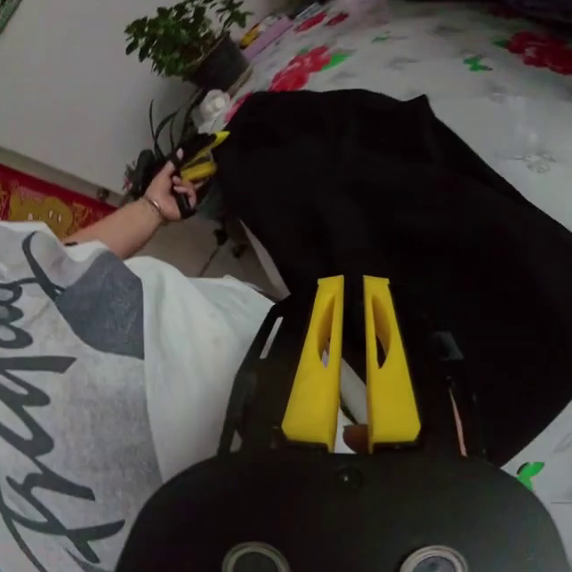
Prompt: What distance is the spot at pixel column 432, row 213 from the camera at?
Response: About 7.5in.

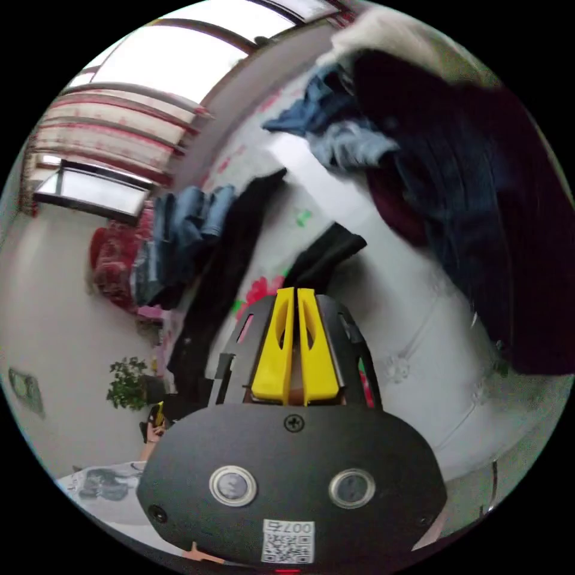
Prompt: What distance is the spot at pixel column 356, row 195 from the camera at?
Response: About 9.6in.

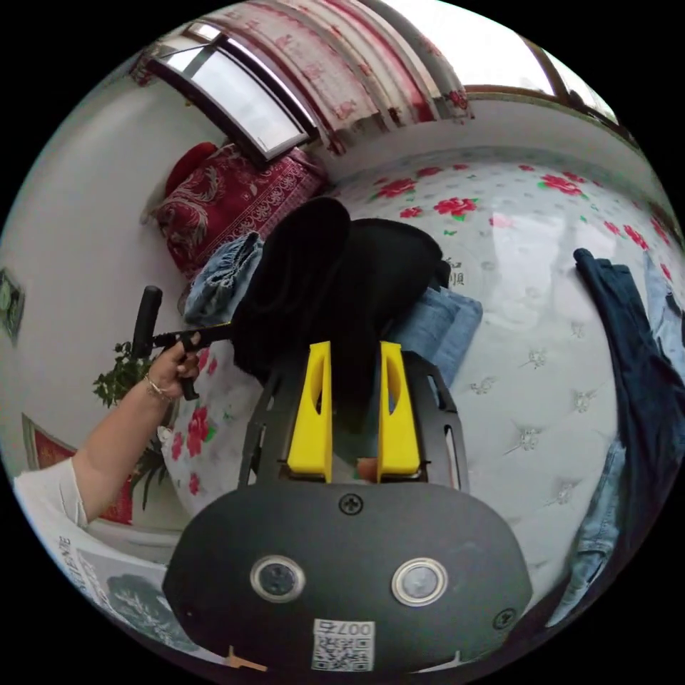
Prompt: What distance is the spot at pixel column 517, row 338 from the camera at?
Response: About 10.9in.

